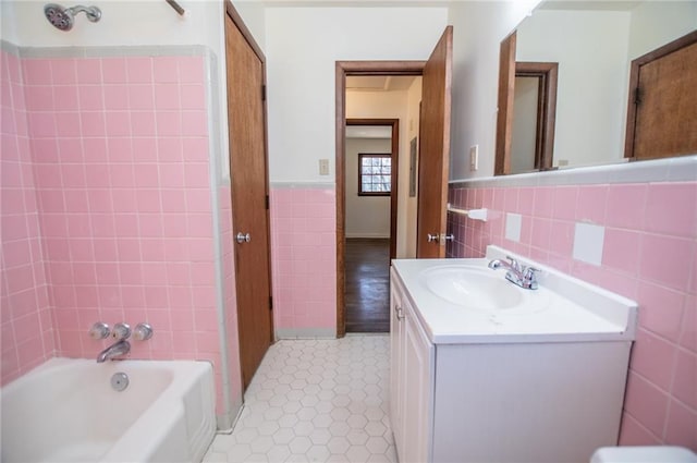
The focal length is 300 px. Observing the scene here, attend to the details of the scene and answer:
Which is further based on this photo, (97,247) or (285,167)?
(285,167)

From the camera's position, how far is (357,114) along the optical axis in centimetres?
378

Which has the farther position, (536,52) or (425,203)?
(425,203)

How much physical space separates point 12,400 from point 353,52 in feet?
8.35

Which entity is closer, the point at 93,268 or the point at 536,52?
the point at 536,52

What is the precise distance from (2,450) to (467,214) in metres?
2.15

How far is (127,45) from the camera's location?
1.25 metres

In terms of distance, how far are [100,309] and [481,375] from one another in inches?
63.7

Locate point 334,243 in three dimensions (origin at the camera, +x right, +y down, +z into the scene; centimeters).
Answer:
(-10, 9, 229)

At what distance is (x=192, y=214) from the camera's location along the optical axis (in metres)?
1.33

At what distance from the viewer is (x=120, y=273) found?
1378 mm

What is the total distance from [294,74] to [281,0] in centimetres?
45

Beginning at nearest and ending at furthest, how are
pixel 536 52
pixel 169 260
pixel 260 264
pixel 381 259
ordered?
pixel 536 52, pixel 169 260, pixel 260 264, pixel 381 259

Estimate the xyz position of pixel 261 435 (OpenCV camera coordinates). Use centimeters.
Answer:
(-42, 98, 146)

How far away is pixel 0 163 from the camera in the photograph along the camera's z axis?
3.96 ft

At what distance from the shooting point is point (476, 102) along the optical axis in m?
1.70

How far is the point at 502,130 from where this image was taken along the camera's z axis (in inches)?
54.7

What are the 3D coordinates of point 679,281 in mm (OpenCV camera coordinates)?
(679, 103, 622)

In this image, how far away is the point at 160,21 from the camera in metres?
1.24

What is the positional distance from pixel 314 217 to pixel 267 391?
46.2 inches

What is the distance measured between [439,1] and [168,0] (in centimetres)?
173

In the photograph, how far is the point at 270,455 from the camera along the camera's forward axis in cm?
134

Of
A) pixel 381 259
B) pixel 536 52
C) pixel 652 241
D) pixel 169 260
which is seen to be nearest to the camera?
pixel 652 241
